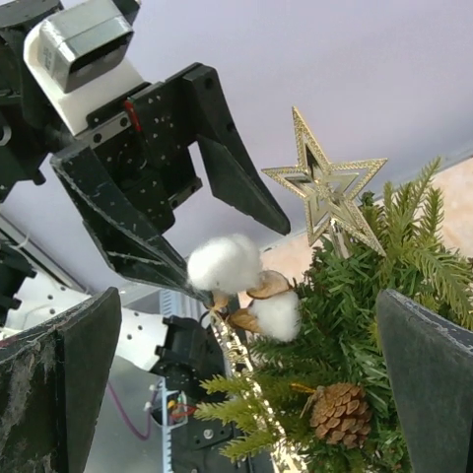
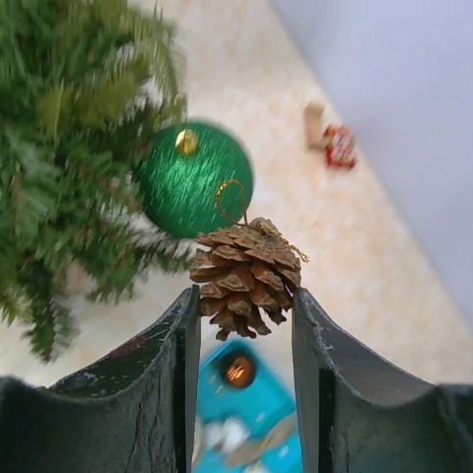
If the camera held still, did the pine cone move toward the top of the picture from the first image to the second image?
yes
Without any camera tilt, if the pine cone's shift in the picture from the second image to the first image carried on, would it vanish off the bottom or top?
bottom
